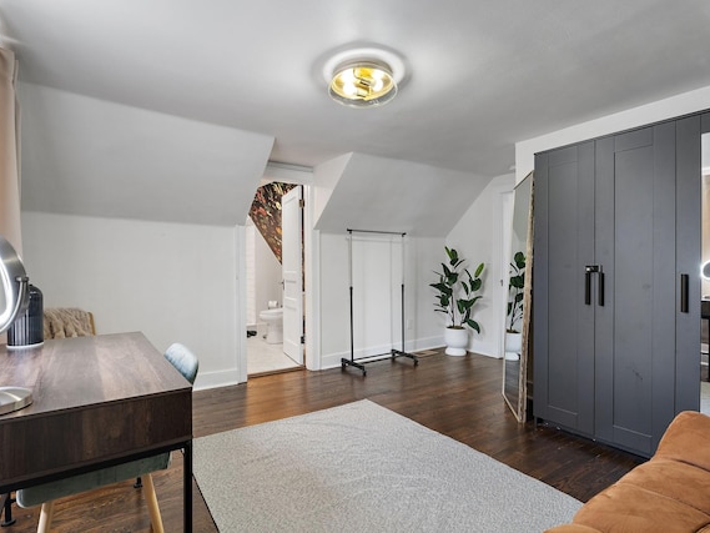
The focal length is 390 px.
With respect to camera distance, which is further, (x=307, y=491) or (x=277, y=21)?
(x=307, y=491)

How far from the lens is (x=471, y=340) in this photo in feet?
17.6

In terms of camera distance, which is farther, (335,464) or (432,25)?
(335,464)

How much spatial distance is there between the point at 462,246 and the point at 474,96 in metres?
3.11

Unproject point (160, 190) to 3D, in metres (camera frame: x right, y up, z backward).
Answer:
(-1.65, 0.64, -3.27)

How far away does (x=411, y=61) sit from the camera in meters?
2.09

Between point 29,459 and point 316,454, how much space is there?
175cm

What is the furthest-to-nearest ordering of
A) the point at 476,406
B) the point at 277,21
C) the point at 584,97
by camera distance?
1. the point at 476,406
2. the point at 584,97
3. the point at 277,21

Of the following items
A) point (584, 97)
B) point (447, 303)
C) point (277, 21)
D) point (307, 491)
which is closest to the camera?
point (277, 21)

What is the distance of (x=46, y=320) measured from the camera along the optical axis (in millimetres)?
2732

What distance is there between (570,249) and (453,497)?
1790 millimetres

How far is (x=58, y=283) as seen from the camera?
308cm

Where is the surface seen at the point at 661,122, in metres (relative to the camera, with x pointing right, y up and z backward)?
(1.78, 0.83, -2.34)

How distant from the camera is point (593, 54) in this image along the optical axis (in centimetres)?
204

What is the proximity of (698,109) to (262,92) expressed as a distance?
2691mm

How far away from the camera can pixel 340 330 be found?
4.66m

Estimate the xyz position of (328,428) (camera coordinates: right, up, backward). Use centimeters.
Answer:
(-19, -116, -281)

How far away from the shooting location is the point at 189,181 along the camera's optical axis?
10.9 feet

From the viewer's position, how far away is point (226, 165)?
3.35m

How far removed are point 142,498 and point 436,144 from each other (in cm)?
337

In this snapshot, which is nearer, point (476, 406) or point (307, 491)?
point (307, 491)

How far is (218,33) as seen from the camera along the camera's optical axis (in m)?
1.80

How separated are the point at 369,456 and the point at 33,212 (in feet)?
10.1
